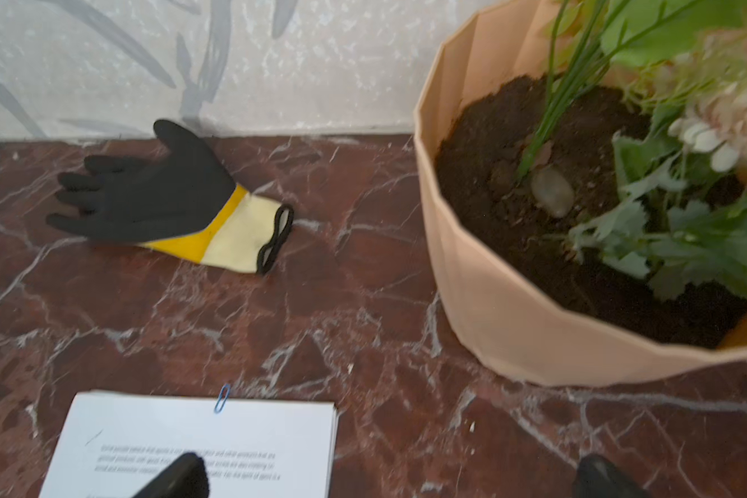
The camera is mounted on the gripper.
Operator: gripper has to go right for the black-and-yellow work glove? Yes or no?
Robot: No
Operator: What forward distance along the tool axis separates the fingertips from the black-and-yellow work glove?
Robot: Ignoring sideways offset, the black-and-yellow work glove is ahead of the fingertips along the tool axis by 10.7 inches.
